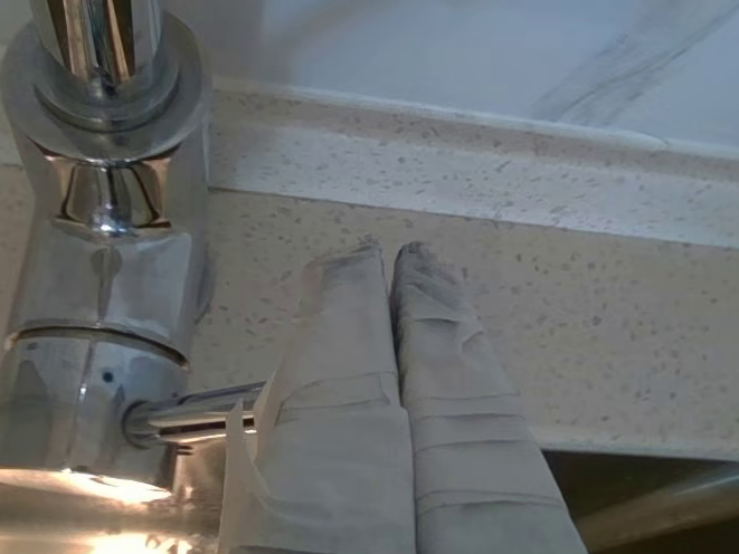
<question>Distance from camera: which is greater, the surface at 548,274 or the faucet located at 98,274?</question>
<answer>surface at 548,274</answer>
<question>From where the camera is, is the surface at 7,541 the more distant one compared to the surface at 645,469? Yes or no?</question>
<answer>Yes</answer>
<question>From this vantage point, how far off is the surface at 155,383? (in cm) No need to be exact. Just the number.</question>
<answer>17</answer>
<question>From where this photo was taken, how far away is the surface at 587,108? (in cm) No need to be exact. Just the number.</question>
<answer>27</answer>
